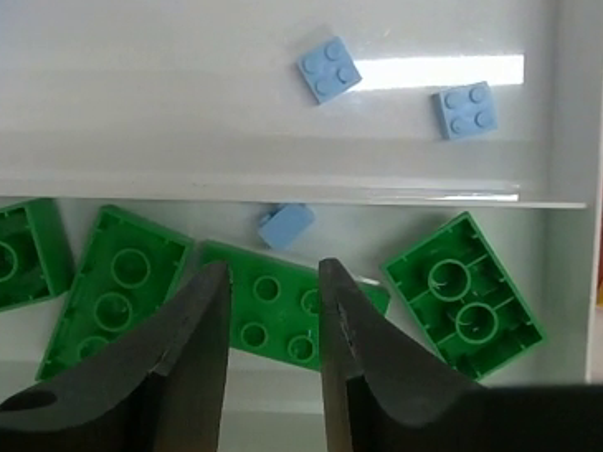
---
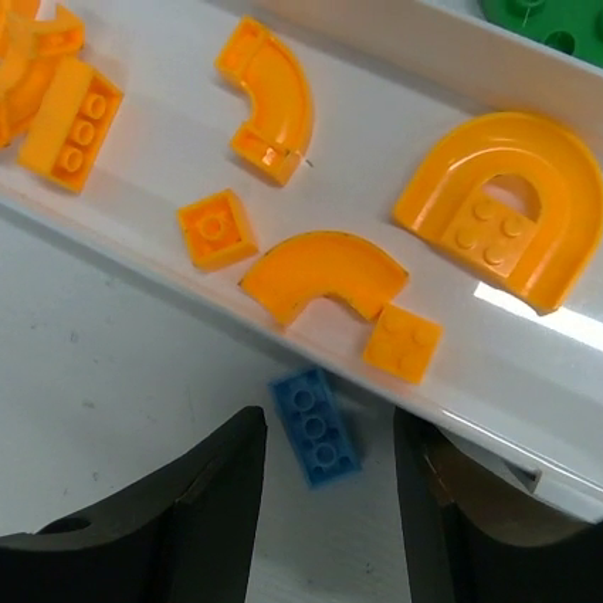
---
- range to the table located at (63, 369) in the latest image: 16 centimeters
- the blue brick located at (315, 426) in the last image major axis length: 3 centimeters
